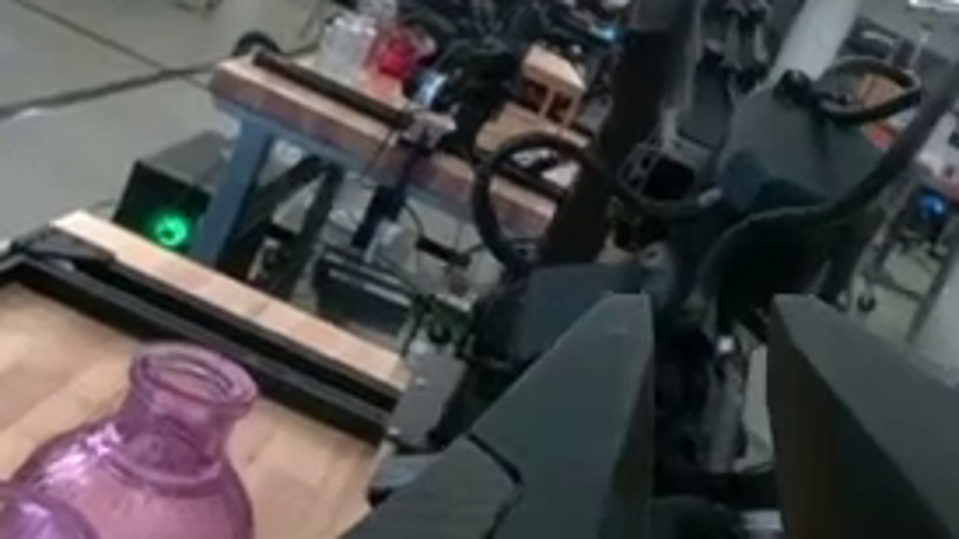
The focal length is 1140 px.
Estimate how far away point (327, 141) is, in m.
1.91
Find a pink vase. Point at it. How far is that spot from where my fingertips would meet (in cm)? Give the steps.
Where the fingertips would meet: at (724, 347), depth ≈ 11.0 cm
Pink vase: at (134, 470), depth ≈ 26.0 cm
Ahead = object depth − fingertip depth = 26.0 − 11.0 = 15.0 cm
Right of the fingertips ≈ -12.2 cm
Down from the fingertips ≈ 5.5 cm
Distance = √(ahead² + right² + down²) = √(15.0² + (-12.2)² + 5.5²) = 20.1 cm
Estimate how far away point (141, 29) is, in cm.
534.8
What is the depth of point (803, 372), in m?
0.09
